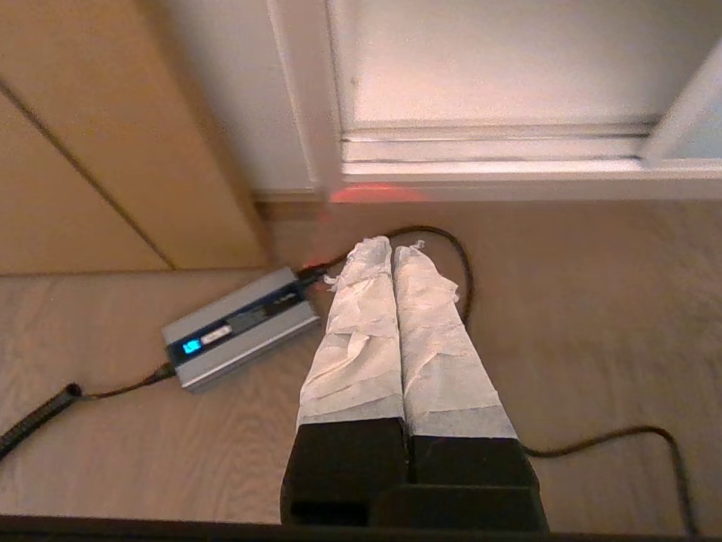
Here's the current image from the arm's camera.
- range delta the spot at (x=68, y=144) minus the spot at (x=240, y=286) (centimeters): -28.6
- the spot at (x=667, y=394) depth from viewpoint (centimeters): 70.2
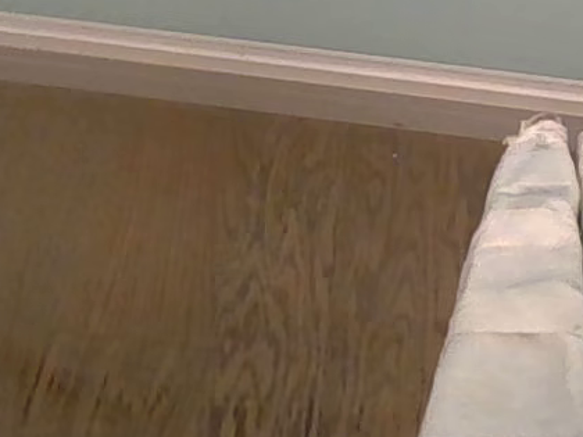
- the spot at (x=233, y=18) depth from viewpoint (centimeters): 75.0
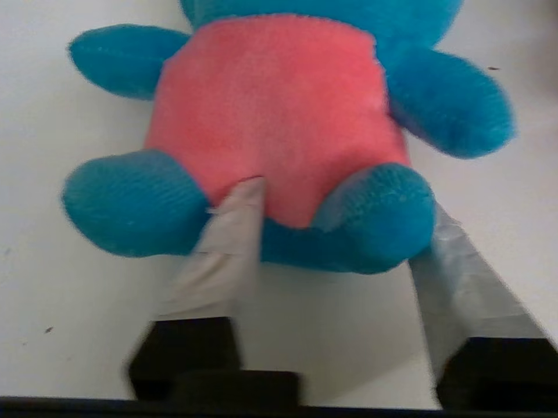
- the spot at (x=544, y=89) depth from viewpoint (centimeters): 20.0
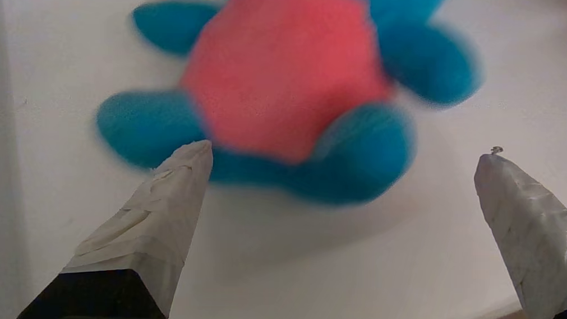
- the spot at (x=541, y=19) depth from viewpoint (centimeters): 21.2
